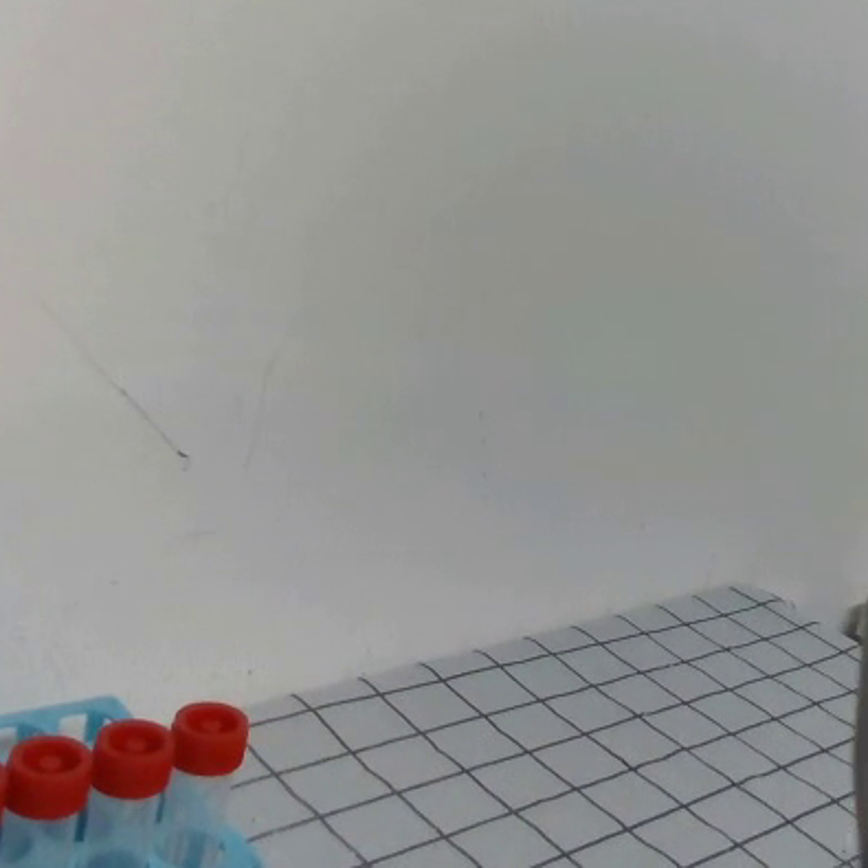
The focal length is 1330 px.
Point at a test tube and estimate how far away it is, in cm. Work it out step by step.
Position in the image: (47, 768)
Edges: (7, 797), (81, 806)
Apparent size = √((81 - 7)² + (806 - 797)²) = 75 px
True size ≈ 2.4 cm
Depth = focal length × true size / apparent size = 1330 × 2.4 / 75 = 42.6 cm
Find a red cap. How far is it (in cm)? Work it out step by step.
Position in the image: (209, 730)
Edges: (174, 740), (247, 740)
Apparent size = 247 - 174 = 73 px
True size ≈ 2.6 cm
Depth = focal length × true size / apparent size = 1330 × 2.6 / 73 = 47.4 cm
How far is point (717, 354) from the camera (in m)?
0.901
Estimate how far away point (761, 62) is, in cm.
82.3
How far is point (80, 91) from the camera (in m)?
0.551
